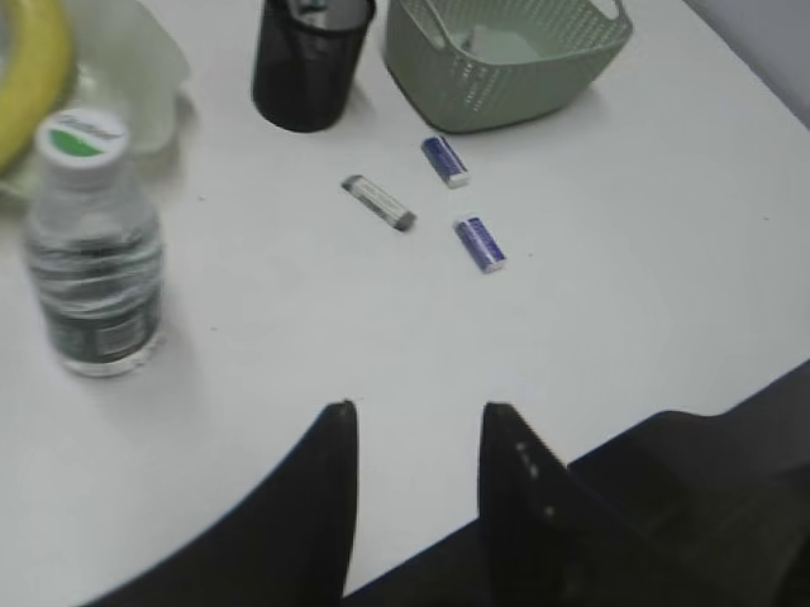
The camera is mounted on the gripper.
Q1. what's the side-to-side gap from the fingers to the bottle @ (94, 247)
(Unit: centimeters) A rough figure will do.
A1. left by 13

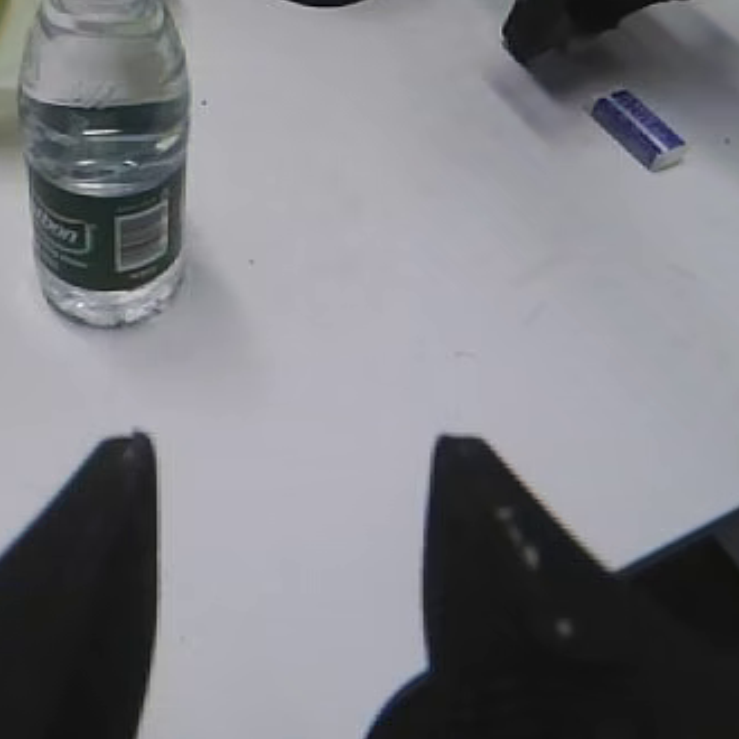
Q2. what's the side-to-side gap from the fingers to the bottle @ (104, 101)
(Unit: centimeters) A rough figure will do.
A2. left by 6

